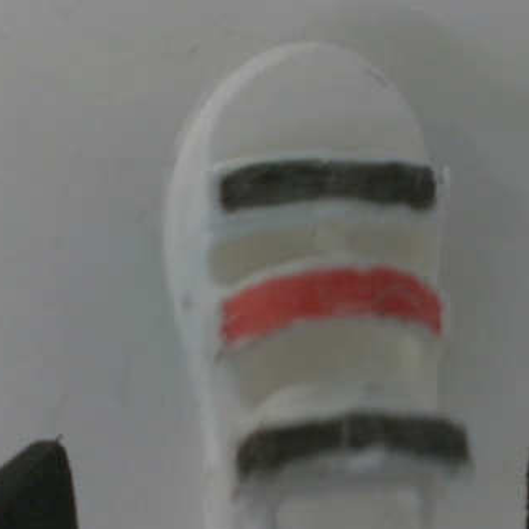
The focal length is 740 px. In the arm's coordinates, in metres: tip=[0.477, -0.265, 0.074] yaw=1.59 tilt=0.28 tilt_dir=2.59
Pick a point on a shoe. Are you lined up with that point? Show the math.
Shoe: pixel (321, 312)
Where the gripper would land: (296, 449)
Offset right in the picture ≈ 0.007 m
Offset up in the picture ≈ 0.023 m
Picture right, in the arm's axes = (cos(yaw), sin(yaw)) = (cos(1.59), sin(1.59)) = (-0.019, 1.000)
Picture up, in the arm's axes = (-sin(yaw), cos(yaw)) = (-1.000, -0.019)
Move = offset right × picture right + offset up × picture up = 0.007 × (-0.019, 1.000) + 0.023 × (-1.000, -0.019) = (-0.023, 0.007) m
Goal = tip + move = (0.477, -0.265) + (-0.023, 0.007) = (0.454, -0.258) m
Length of the move = √((-0.023)² + 0.007²) = 0.024 m
Lined up (within 0.02 m)? 0.024 ≥ 0.02, so no
